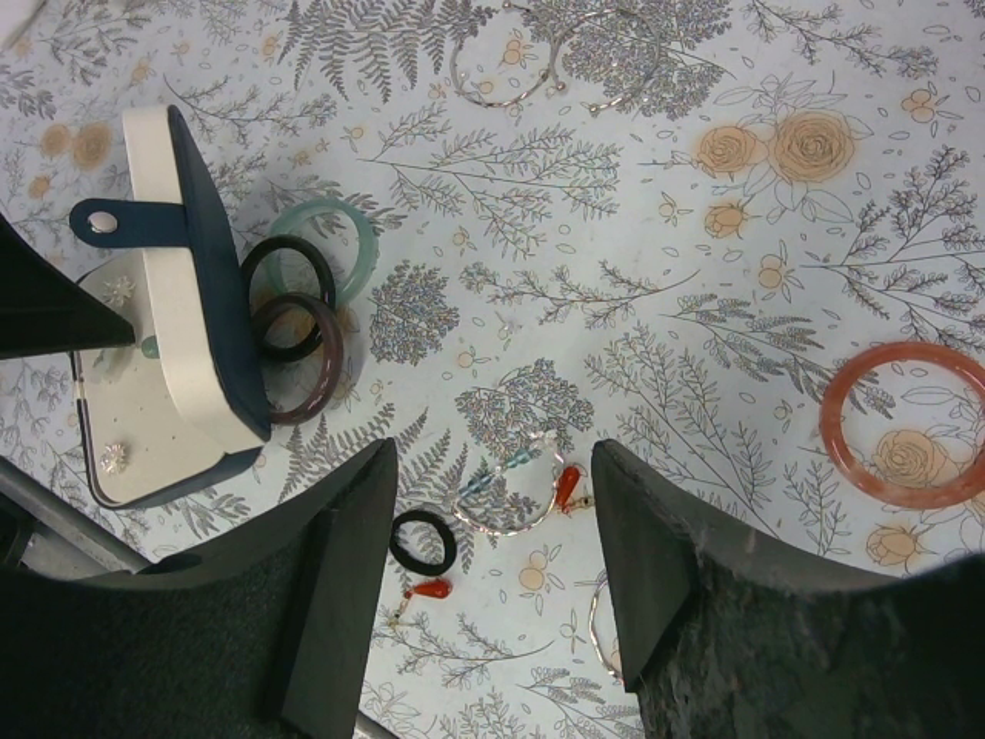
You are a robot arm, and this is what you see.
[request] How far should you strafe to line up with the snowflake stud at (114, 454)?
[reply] 8.9 inches left
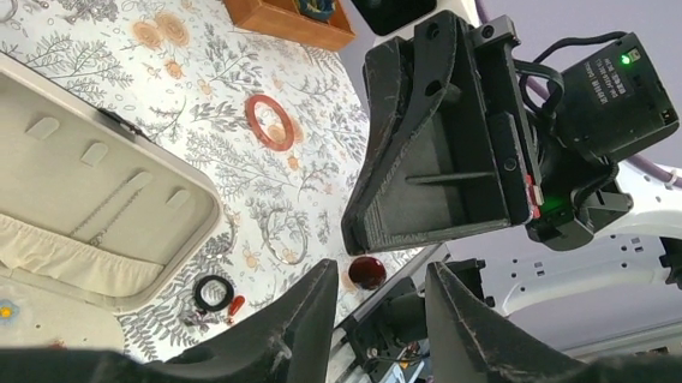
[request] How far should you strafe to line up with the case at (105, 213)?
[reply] 6.3 inches left
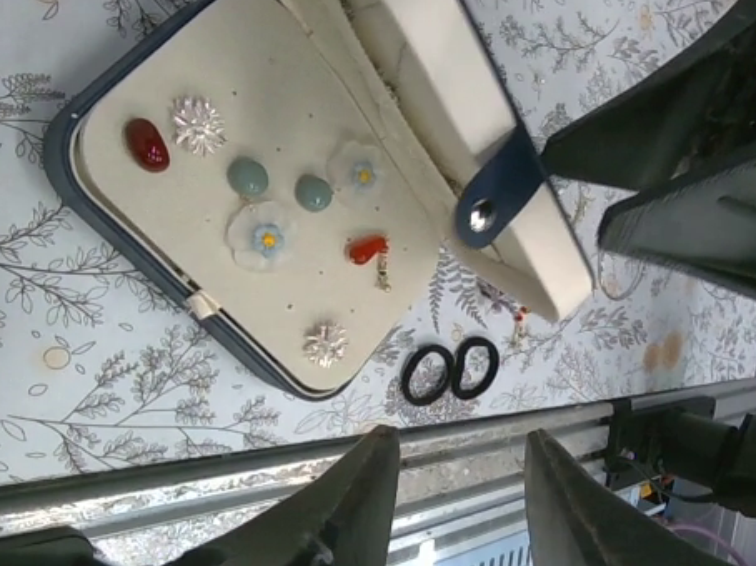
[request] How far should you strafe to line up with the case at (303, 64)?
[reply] 2.5 inches left
